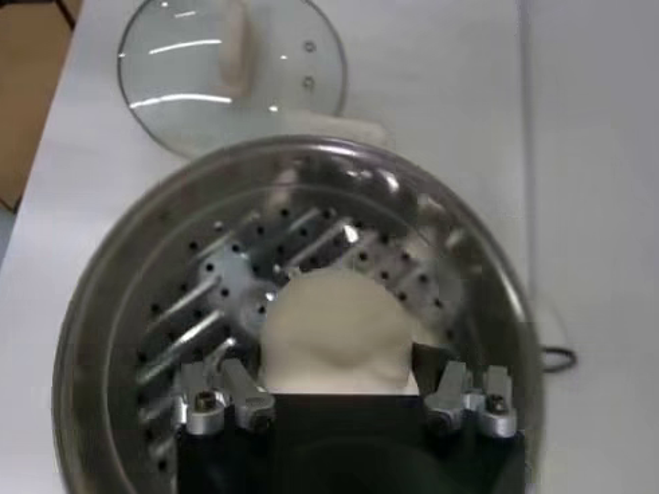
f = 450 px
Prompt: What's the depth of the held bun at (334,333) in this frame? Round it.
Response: Roughly 23 cm

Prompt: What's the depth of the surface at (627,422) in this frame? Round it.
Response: Roughly 39 cm

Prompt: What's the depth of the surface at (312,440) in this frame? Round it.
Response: Roughly 14 cm

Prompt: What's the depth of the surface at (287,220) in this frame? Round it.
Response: Roughly 35 cm

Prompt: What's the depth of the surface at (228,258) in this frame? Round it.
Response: Roughly 34 cm

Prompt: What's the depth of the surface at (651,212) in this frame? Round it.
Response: Roughly 41 cm

